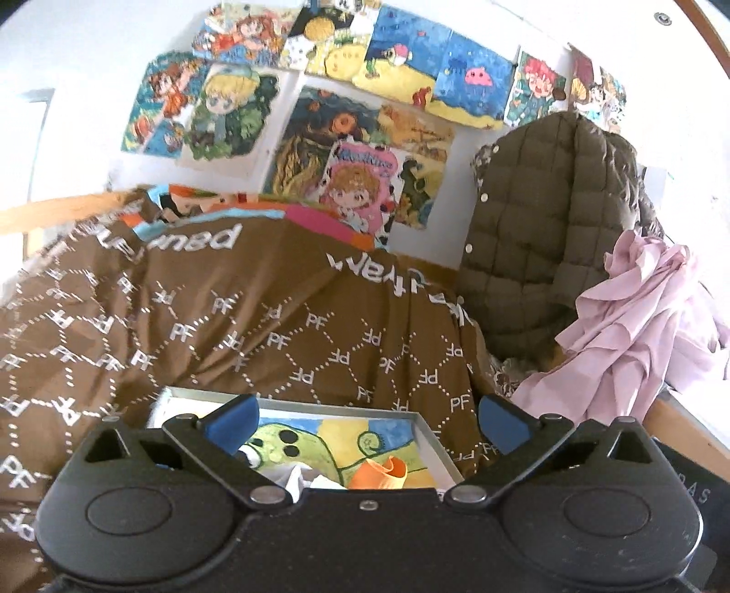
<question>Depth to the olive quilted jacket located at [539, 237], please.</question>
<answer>27.5 in.</answer>
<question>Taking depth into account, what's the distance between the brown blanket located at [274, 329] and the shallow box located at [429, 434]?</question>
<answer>11.0 in.</answer>
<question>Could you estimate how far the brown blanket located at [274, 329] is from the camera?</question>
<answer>20.3 in.</answer>
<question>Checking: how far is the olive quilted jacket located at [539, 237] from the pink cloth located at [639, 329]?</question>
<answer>13.6 in.</answer>
